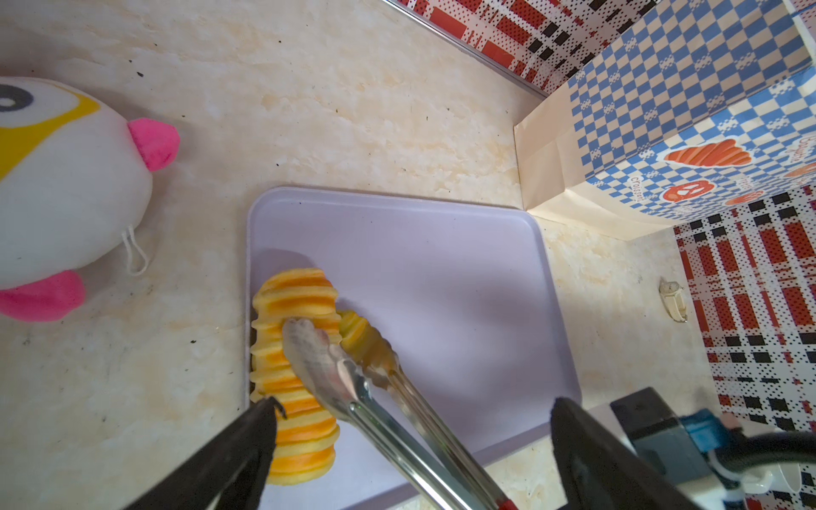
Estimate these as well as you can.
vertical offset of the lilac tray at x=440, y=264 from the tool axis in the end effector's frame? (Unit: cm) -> Down: 7.8cm.
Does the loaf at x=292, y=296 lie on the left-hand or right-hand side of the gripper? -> Left.
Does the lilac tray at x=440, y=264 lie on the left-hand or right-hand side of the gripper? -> Right.
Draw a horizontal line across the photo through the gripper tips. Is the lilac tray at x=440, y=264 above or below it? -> Above.
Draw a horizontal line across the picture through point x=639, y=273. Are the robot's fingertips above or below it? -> Below.
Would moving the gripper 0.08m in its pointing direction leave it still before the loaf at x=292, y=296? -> Yes.
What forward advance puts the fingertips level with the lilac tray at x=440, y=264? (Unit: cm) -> 23.8cm.
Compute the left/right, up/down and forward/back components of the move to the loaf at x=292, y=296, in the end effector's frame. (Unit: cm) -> Left: 9.0cm, then down: 3.8cm, then forward: 12.0cm.
